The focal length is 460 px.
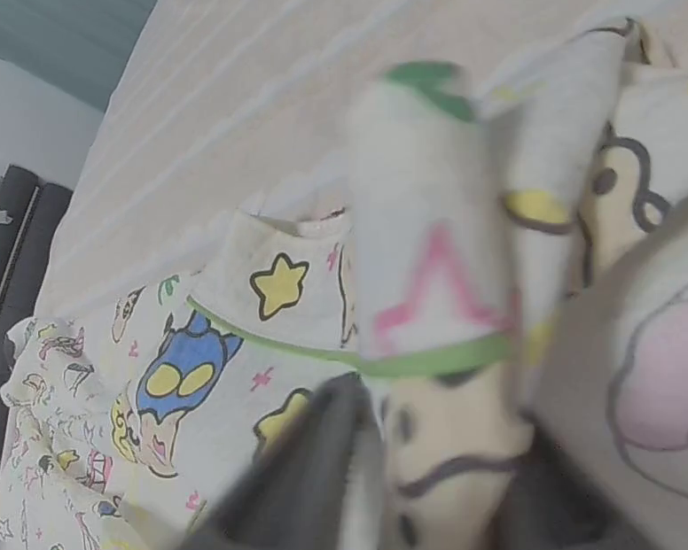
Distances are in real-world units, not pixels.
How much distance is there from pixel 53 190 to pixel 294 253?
7.301 feet

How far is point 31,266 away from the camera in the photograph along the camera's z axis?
5.914 ft

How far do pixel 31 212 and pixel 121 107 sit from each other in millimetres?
1603

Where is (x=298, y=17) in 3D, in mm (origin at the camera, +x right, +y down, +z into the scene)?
(-32, -158, 256)

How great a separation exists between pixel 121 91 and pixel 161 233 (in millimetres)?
545

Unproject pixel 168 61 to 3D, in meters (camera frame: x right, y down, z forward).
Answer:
(-0.219, -0.244, 0.497)

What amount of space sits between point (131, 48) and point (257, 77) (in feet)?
6.528

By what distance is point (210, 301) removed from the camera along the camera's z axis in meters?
0.169

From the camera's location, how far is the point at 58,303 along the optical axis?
20.02 inches

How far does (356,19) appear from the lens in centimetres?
20.2

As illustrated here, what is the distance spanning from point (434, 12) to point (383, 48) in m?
0.028

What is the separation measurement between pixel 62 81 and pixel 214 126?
2.274 m

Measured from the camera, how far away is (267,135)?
232 mm

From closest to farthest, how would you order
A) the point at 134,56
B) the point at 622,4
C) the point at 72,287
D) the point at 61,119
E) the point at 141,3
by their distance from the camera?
1. the point at 622,4
2. the point at 72,287
3. the point at 134,56
4. the point at 141,3
5. the point at 61,119

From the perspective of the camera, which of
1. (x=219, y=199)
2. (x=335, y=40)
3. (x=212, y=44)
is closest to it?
(x=335, y=40)

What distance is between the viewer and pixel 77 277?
464 mm

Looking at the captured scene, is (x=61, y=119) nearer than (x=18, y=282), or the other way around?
(x=18, y=282)

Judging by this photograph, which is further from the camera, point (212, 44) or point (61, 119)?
point (61, 119)

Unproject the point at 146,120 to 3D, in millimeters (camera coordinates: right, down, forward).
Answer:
(-217, -156, 459)

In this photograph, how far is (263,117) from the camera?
0.243 m

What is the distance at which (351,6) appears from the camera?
0.691ft

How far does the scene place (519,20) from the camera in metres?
0.126

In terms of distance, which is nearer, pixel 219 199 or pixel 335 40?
pixel 335 40
